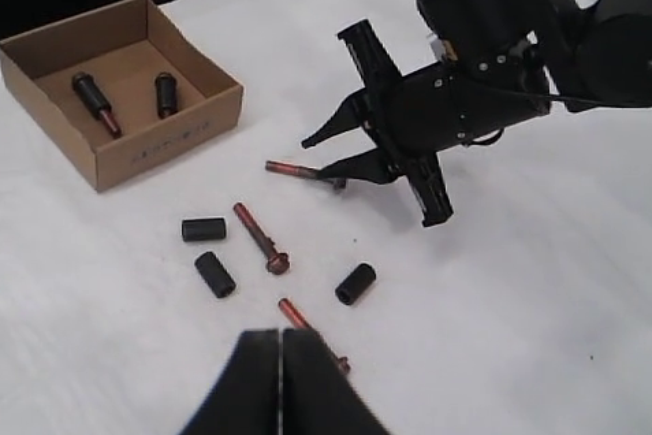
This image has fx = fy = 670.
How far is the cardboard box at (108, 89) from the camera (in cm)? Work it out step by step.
Physical size ~ 15.2 cm
Edges: (37, 123), (195, 49)
Apparent size = sqrt((195 - 37)**2 + (123 - 49)**2) = 174 px
Distance from the camera = focal length * physical size / apparent size = 670 * 15.2 / 174 = 58.5 cm
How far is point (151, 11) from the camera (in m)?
0.627
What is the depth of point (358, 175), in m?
0.520
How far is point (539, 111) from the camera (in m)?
0.413
